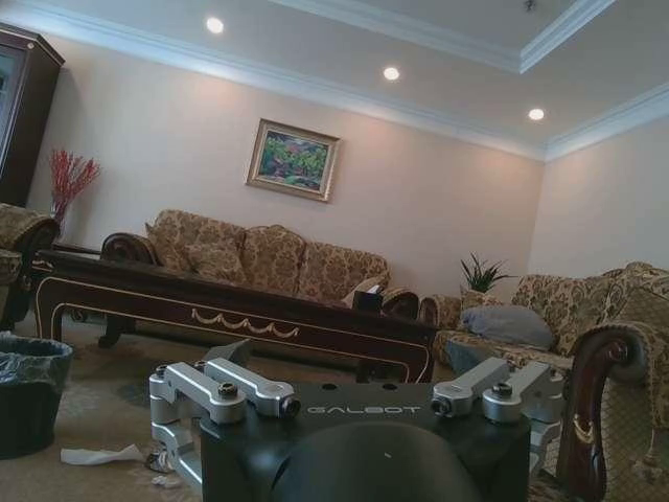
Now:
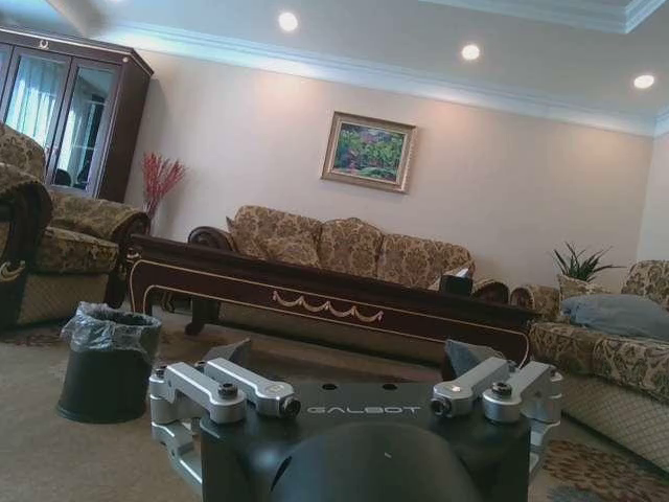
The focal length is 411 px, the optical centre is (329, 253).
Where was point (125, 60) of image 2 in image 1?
[31, 46]
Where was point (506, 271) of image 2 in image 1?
[418, 279]
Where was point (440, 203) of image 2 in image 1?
[361, 213]
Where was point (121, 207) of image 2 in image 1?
[26, 213]
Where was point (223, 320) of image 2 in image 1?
[139, 329]
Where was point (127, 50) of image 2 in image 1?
[32, 36]
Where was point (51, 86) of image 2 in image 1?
out of view
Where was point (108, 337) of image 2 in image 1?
[12, 370]
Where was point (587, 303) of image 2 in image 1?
[482, 314]
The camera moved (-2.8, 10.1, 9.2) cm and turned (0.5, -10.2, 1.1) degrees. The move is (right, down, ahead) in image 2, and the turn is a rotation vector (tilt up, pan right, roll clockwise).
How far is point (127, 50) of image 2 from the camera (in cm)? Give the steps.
Same point in image 1: (32, 36)
Lens distortion: small
Corrected for the turn = (32, 36) rotated by (-0.5, 10.2, -1.1) degrees = (129, 67)
Parallax in y = 67 - 50 = 17 px
Pixels from centre = 67 - 253 = -186 px
Depth = (focal length · move down - pixels from centre · move ahead) / parallax = (411 · 10.1 - (-186) · 9.2) / 17 = (4151.1 - (-1711.2)) / 17 = 5862.3 / 17 = 344.8 cm
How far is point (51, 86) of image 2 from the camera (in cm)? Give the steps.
Same point in image 1: out of view, so can't triangulate
Depth by eye ≈ 352.9 cm
